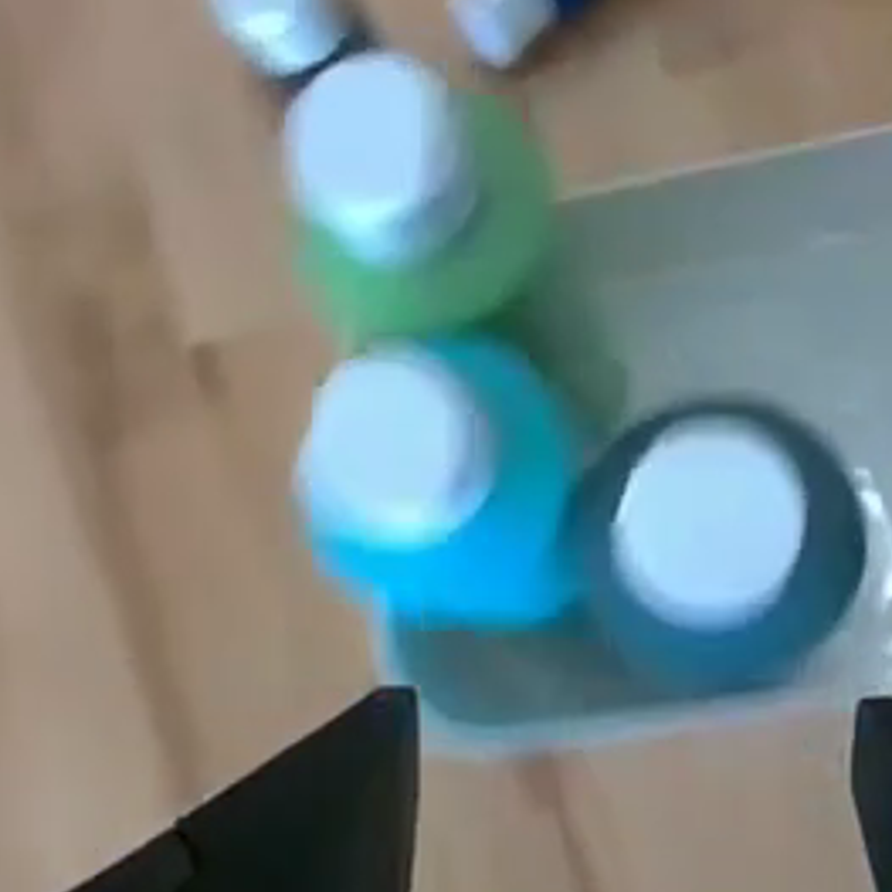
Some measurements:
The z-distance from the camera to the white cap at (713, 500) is 158 mm.
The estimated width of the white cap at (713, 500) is 28 mm.
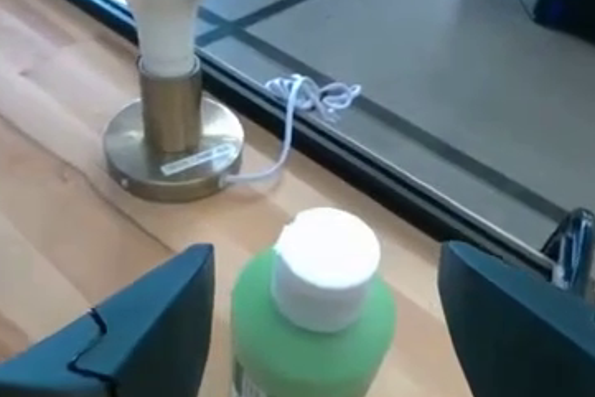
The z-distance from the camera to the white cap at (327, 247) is 140 mm.
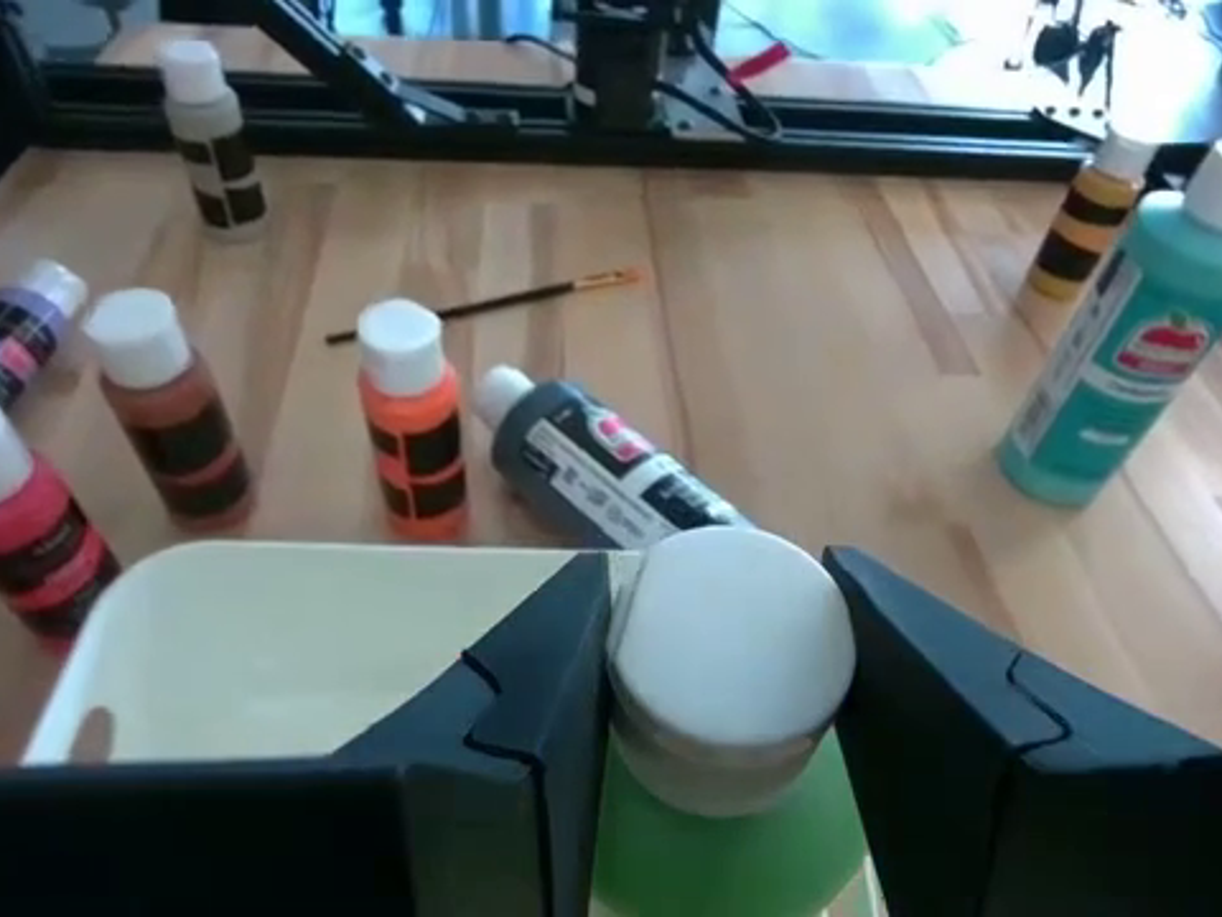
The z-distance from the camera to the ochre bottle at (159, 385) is 274 mm.
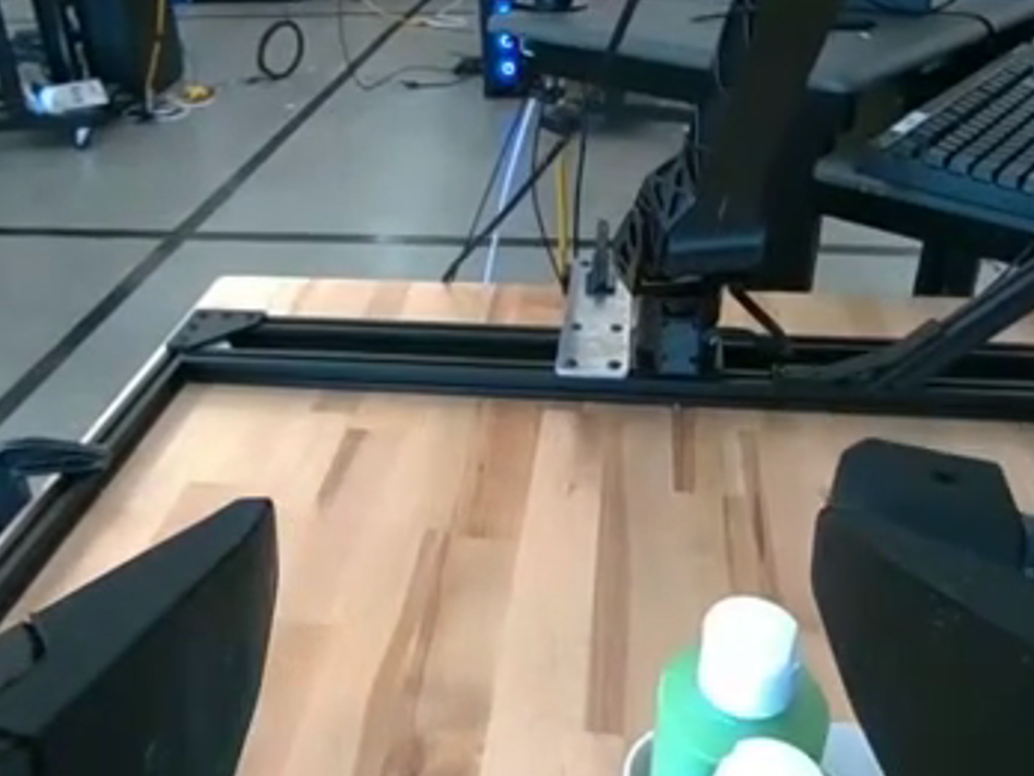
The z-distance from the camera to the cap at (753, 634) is 267 mm.
